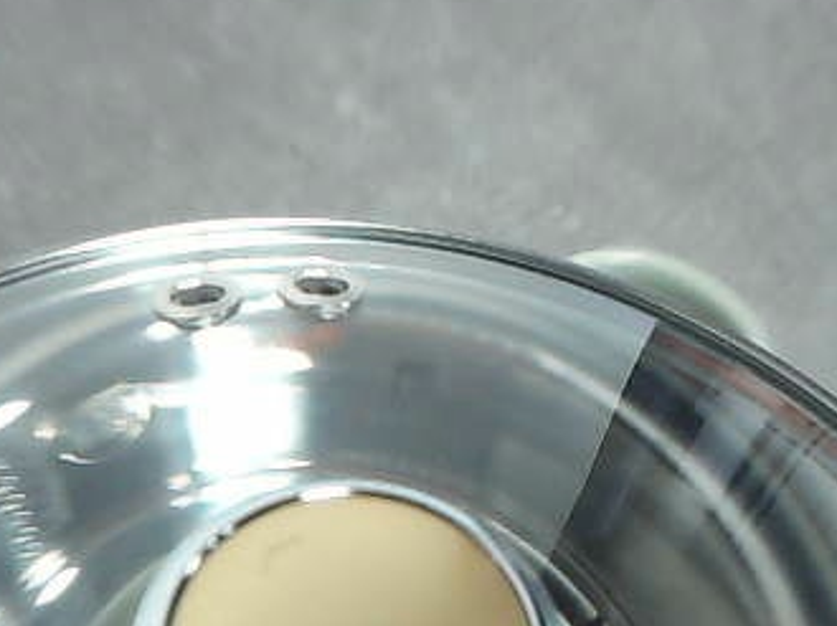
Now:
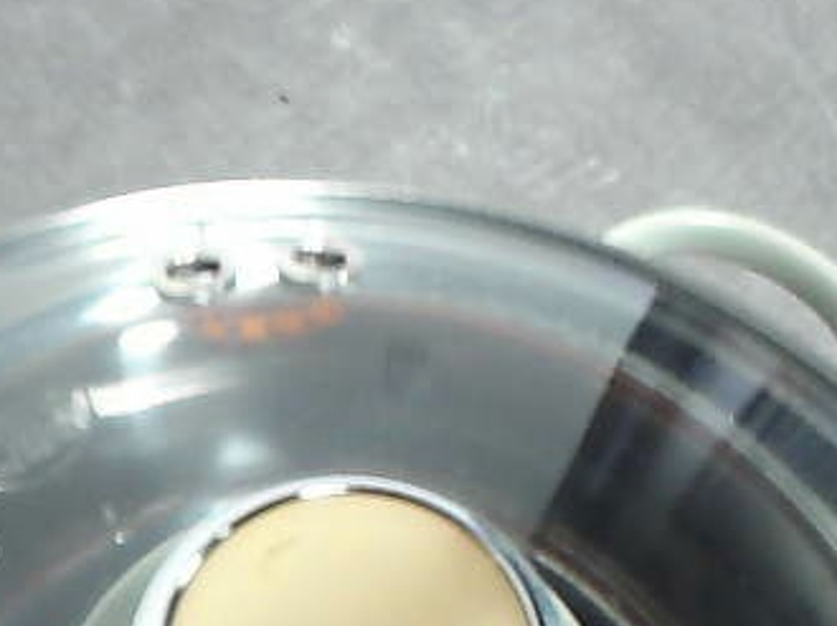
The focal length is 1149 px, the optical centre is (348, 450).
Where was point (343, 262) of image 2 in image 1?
[343, 291]
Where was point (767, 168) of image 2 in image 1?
[706, 217]
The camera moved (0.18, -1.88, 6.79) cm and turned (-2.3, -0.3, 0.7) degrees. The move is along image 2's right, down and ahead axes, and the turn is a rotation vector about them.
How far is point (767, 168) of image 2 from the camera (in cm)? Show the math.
Match in image 1: (706, 217)
Lens distortion: small
With the camera's turn undone = (706, 217) rotated by (2.3, 0.3, -0.7) degrees = (713, 164)
Disparity in x = 713 - 767 = -54 px
Pixels from centre = 713 - 348 = 365 px
Depth = (focal length × move right - pixels from centre × move ahead) / disparity = (1149 × 0.18 - 365 × 6.79) / (-54) = (206.82 - 2478.35) / (-54) = -2271.53 / (-54) = 42.1 cm
